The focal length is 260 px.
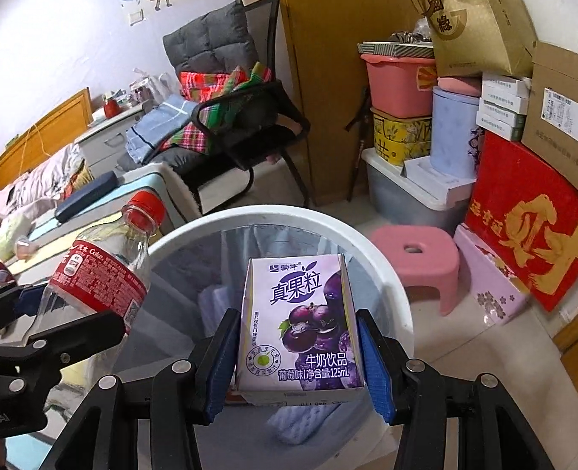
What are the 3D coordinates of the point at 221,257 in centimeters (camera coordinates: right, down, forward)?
(-6.8, 2.2, 25.9)

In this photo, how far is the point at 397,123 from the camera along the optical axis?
71.7cm

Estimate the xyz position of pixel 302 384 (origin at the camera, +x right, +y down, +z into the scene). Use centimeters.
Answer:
(0.5, 5.4, 8.4)

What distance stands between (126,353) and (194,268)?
0.111m

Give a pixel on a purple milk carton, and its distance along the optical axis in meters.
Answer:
[301,327], 0.102 meters

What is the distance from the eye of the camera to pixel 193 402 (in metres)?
0.061

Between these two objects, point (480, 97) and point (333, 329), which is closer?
point (333, 329)

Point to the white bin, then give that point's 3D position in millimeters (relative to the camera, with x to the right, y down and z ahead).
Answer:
(386, 267), at (64, 21, 163)

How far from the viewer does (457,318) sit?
2.007 feet

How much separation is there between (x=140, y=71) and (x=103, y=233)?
1.553 meters

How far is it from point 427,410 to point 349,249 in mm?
148

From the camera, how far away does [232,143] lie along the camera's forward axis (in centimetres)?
64.2

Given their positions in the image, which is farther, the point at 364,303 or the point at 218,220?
the point at 218,220

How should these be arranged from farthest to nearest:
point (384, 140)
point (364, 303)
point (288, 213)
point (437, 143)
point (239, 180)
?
point (239, 180) → point (384, 140) → point (437, 143) → point (288, 213) → point (364, 303)

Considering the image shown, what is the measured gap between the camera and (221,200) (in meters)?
1.208

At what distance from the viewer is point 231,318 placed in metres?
0.104

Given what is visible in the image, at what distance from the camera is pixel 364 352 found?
9.1 centimetres

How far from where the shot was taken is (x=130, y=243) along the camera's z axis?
0.439 feet

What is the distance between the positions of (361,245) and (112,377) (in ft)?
0.553
